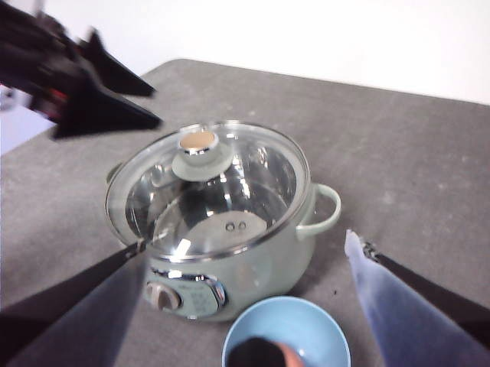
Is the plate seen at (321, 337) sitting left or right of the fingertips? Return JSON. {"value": "right"}
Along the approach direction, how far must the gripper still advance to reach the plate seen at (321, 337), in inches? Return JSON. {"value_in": 6.5}
